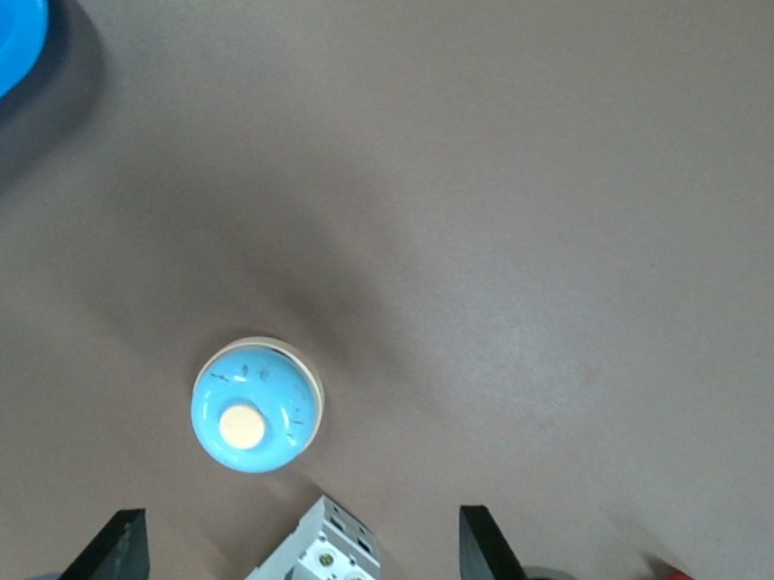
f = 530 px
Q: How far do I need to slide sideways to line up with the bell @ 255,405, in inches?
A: 1.0 inches left
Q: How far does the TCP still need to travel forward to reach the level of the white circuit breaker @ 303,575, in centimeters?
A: 6.3 centimeters
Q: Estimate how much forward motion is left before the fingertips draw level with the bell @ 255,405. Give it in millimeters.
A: 70 millimeters
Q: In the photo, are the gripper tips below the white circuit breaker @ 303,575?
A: no
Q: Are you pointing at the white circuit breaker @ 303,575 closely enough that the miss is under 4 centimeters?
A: no
